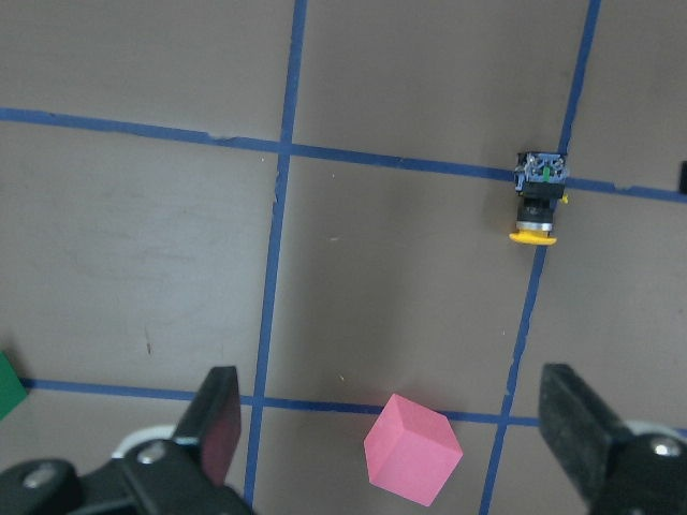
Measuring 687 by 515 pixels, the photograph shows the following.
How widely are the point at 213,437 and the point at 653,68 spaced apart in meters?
0.474

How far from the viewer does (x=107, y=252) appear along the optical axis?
43.4cm

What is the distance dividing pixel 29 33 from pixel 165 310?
247mm

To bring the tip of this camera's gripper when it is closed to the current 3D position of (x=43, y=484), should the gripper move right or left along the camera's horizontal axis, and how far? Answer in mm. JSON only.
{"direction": "left", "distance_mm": 68}

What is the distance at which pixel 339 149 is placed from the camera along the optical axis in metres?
0.428

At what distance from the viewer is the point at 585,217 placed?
1.499 feet

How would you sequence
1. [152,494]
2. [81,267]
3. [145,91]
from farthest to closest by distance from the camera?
[81,267] → [145,91] → [152,494]

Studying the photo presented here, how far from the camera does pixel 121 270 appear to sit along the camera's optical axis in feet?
1.437

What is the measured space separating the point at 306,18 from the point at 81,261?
28.0 centimetres

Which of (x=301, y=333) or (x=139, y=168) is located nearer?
(x=139, y=168)

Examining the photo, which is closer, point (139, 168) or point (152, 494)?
point (152, 494)

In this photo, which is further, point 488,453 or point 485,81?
point 488,453

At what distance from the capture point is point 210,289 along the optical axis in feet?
1.466

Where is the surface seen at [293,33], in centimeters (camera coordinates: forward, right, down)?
(40.6, -4.7, -18.0)

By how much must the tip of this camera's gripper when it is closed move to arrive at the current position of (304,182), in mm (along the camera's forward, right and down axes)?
(273, -53, -101)

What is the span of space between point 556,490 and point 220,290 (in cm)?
39.9

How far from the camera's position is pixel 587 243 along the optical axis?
0.462 meters

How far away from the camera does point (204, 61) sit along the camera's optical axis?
1.330ft

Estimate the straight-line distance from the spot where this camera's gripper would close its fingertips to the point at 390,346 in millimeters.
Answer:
316

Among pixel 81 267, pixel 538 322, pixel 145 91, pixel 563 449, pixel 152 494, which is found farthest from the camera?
pixel 538 322

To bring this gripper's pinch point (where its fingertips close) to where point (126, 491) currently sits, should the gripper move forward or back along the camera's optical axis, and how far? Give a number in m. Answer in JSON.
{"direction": "back", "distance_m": 0.068}

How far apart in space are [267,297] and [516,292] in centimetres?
23.0

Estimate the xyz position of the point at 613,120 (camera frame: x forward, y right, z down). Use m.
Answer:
(0.439, 0.229, -0.118)

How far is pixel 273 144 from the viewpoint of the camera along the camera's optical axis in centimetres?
42.3

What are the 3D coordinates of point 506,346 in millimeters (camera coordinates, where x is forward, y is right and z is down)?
(478, 147, 86)

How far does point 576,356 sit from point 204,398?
44.7cm

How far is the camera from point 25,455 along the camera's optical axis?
0.470 meters
